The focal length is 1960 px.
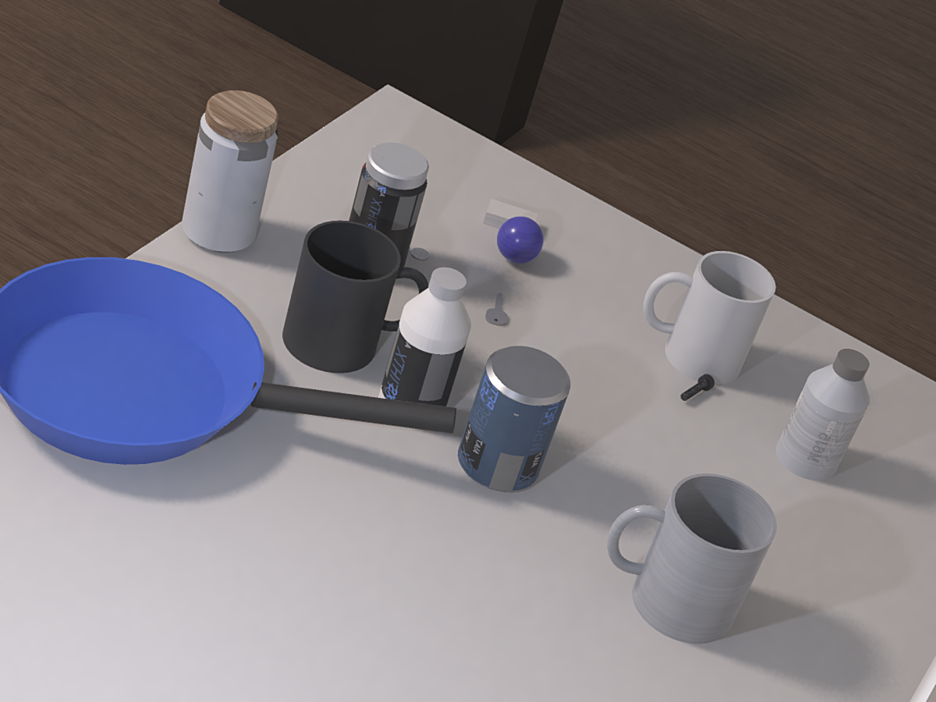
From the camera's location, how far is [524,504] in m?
1.686

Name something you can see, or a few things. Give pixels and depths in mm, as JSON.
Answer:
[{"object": "bolt", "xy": [702, 384], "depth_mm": 1856}, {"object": "jar", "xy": [391, 193], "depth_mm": 1812}]

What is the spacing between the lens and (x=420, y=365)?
1682 millimetres

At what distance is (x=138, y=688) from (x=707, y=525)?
0.497 m

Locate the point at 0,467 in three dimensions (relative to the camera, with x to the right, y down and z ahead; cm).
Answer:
(-37.5, 9.4, 157.0)

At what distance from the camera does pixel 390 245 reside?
1.747 m

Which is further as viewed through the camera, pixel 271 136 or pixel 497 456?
pixel 271 136

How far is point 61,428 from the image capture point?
155.6 centimetres

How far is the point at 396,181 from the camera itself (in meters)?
1.805

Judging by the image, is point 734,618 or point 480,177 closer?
point 734,618

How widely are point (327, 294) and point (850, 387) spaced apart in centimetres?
47.4

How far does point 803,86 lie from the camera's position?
12.033ft

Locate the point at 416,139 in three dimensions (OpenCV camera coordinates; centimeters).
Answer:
(-5.4, -22.5, 208.0)

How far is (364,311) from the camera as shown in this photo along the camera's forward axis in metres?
1.718

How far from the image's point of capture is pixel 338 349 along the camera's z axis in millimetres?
1740

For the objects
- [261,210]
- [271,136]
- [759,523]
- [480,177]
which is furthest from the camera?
[480,177]

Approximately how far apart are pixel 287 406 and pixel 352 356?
0.120 metres

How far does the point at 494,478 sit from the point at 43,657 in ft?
1.404
